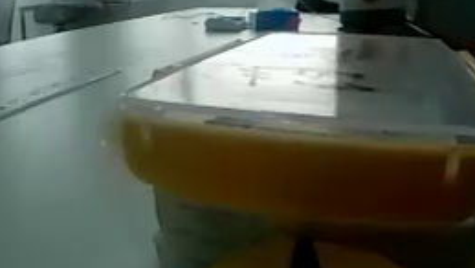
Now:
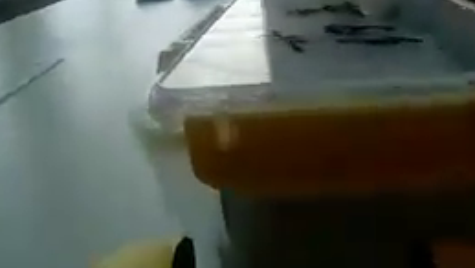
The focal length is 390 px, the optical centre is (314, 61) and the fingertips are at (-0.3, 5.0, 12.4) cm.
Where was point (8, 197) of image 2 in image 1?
[37, 178]
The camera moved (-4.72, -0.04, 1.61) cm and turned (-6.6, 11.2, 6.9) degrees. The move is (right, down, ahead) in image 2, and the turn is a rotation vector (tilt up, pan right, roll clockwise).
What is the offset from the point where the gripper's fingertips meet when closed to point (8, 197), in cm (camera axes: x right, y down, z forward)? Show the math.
Match in image 1: (37, 178)
Lens distortion: too large to triangulate
Depth by eye ≈ 19.0 cm
Right of the camera ≈ -20.6 cm
Down from the camera ≈ 9.1 cm
From the fingertips = (right, down, depth) - fingertips = (-20.6, 9.1, 19.0) - (-0.3, 5.0, 12.4) = (-20.3, 4.1, 6.6) cm
Would the fingertips close on that exact spot? no
